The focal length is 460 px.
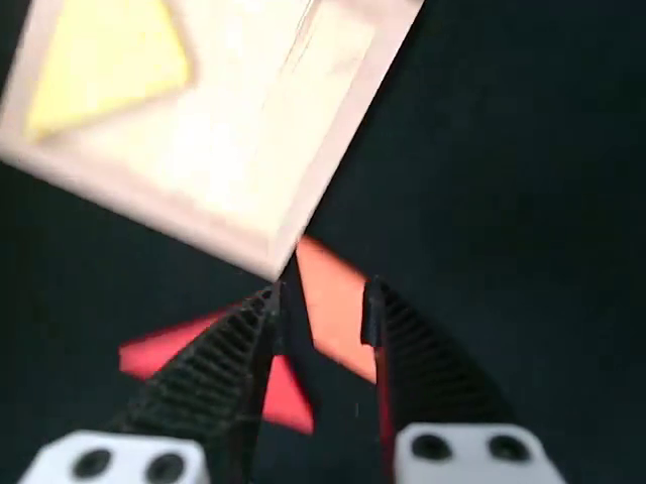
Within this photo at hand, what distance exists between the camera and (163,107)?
177mm

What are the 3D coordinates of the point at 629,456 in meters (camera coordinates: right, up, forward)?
(0.163, -0.116, 0.237)

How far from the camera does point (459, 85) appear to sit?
18.0cm

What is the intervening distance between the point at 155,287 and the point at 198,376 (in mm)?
115

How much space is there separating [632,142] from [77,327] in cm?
25.0

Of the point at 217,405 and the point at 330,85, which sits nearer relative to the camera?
the point at 217,405

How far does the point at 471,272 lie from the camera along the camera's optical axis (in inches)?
7.96

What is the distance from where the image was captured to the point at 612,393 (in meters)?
0.225

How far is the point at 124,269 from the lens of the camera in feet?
0.644

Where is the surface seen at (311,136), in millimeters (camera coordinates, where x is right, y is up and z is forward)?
(-2, 39, 181)

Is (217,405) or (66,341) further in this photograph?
(66,341)

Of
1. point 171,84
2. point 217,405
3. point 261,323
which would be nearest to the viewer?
point 217,405

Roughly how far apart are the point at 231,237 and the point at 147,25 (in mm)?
85

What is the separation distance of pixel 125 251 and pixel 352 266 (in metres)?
0.097

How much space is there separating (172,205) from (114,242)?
0.030 meters

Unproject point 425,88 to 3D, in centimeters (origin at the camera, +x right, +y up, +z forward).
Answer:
(4.2, 5.7, 18.0)

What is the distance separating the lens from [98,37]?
16.9 cm

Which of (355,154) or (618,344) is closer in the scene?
(355,154)

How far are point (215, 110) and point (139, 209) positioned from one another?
0.051 meters

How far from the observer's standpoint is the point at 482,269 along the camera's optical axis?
0.202 meters

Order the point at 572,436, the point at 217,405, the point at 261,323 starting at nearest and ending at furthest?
the point at 217,405
the point at 261,323
the point at 572,436

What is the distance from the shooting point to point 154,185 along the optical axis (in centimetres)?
18.6

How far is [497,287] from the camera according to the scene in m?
0.205
